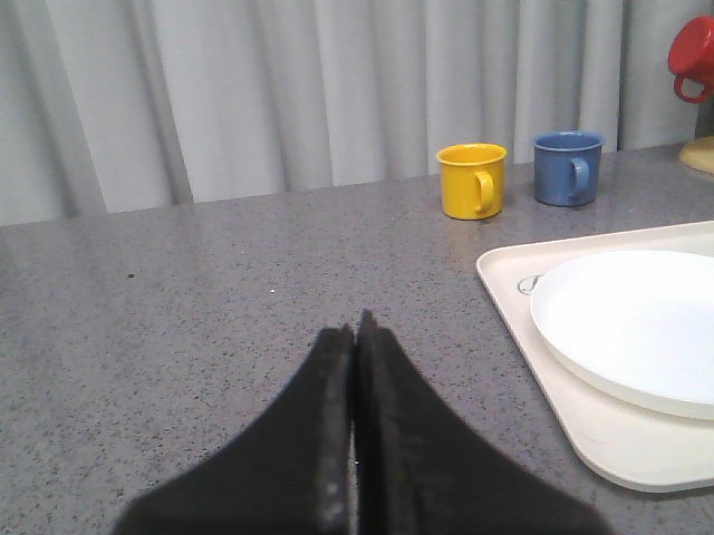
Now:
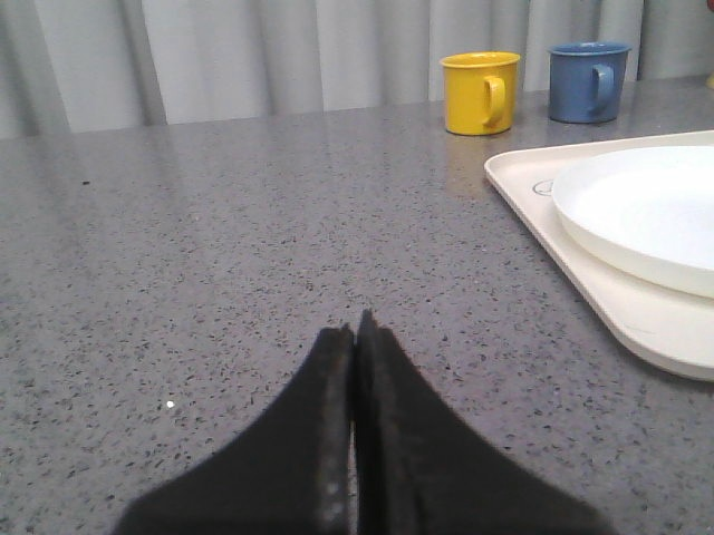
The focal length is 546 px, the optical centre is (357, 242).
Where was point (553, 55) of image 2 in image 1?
[536, 147]
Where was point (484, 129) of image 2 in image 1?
[477, 215]
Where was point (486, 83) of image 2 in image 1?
[477, 178]
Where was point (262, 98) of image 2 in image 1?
[278, 176]
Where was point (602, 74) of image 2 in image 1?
[579, 167]
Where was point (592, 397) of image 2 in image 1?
hidden
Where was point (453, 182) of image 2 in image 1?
[450, 276]
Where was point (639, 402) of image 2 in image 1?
hidden
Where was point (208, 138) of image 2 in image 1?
[231, 220]
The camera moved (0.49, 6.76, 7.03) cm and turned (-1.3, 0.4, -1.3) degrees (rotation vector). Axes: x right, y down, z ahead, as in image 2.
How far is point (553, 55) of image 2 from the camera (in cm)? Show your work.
In image 1: (536, 147)
Lens distortion: small
Without the rotation = (536, 147) rotated by (1.3, -0.4, 1.3) degrees = (535, 138)
Shift in y = 138 - 55 = 83 px
Pixels from centre = 138 - 242 = -104 px
Depth = (focal length * move down - pixels from centre * move ahead) / shift = (546 * 6.76 - (-104) * 7.03) / 83 = (3690.96 - (-731.12)) / 83 = 4422.08 / 83 = 53.3 cm
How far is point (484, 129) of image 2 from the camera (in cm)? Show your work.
In image 1: (477, 215)
Lens distortion: small
Without the rotation = (477, 215) rotated by (1.3, -0.4, 1.3) degrees = (474, 205)
Shift in y = 205 - 129 = 76 px
Pixels from centre = 205 - 242 = -37 px
Depth = (focal length * move down - pixels from centre * move ahead) / shift = (546 * 6.76 - (-37) * 7.03) / 76 = (3690.96 - (-260.11)) / 76 = 3951.07 / 76 = 52.0 cm
